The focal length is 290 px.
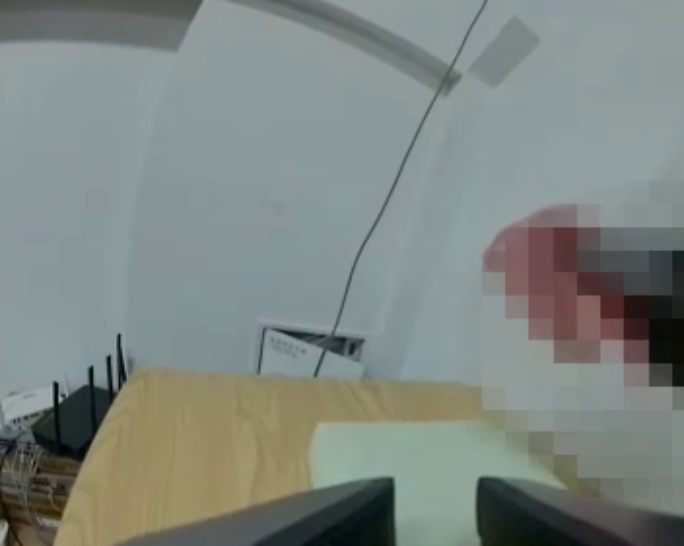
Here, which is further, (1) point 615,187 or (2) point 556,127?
(2) point 556,127

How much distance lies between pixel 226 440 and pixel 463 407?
382 mm

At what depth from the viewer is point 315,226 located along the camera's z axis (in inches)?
30.02

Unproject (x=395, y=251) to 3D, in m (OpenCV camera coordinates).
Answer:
(0.144, -0.061, 0.808)

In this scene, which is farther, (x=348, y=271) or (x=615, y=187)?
(x=348, y=271)

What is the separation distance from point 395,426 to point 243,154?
659 mm

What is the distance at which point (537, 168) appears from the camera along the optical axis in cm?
52.0

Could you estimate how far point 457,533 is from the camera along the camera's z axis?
153mm

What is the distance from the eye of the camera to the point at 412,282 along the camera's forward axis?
0.803 meters

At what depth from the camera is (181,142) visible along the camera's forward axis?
2.131 feet

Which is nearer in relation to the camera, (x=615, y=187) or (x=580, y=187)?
(x=615, y=187)

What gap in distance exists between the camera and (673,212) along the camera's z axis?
24.8 cm

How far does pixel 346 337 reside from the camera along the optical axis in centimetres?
84.3

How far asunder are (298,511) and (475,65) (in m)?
0.939

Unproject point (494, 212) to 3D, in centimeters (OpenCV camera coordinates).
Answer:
(33.9, -15.1, 61.7)

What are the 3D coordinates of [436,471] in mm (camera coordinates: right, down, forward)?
(80, 184, 222)

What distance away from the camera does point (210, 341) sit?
76.3 centimetres

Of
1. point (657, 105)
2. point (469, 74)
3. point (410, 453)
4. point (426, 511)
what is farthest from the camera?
point (469, 74)

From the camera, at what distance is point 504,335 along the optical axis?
50.5 centimetres

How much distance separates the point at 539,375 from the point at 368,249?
0.527 meters

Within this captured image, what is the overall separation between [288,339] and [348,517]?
73.5 centimetres

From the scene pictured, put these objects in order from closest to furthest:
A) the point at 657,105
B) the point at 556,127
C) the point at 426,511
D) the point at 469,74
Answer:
the point at 426,511
the point at 657,105
the point at 556,127
the point at 469,74

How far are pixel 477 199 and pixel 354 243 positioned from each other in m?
0.336
